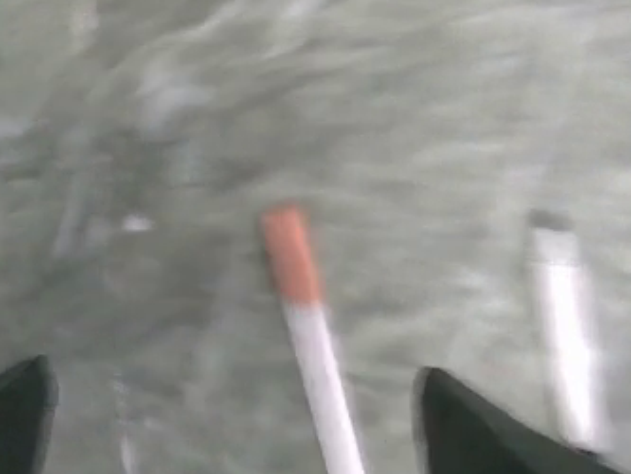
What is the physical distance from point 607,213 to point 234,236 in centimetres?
17.2

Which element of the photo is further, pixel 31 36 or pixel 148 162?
pixel 148 162

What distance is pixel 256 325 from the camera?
9.27 inches

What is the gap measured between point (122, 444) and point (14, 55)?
0.114m

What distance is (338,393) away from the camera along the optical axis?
0.840 ft

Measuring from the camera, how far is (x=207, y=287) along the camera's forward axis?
0.737 feet

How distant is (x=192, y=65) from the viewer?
21.3 cm

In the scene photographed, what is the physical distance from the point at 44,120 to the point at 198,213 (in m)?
0.051

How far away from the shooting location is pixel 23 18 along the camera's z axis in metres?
0.187

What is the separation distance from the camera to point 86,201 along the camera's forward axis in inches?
7.93

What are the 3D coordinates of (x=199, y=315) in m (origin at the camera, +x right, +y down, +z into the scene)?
(-0.035, 0.024, 0.224)

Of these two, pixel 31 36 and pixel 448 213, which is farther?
pixel 448 213

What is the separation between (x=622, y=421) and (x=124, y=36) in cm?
27.8

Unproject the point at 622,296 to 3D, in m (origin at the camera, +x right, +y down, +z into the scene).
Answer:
(0.133, 0.027, 0.331)

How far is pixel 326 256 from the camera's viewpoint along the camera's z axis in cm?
24.6

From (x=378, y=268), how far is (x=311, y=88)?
0.215ft

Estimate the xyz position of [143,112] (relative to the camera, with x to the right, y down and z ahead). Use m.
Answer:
(-0.048, -0.034, 0.207)

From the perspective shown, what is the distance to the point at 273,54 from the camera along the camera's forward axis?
0.227m

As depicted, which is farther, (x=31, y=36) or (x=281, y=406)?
(x=281, y=406)

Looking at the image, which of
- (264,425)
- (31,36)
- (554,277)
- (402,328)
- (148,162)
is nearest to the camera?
(31,36)

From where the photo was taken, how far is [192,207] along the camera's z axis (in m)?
0.219

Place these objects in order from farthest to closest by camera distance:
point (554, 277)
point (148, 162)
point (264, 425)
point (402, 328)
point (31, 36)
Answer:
1. point (554, 277)
2. point (402, 328)
3. point (264, 425)
4. point (148, 162)
5. point (31, 36)

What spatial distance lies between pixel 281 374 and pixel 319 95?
0.090 m
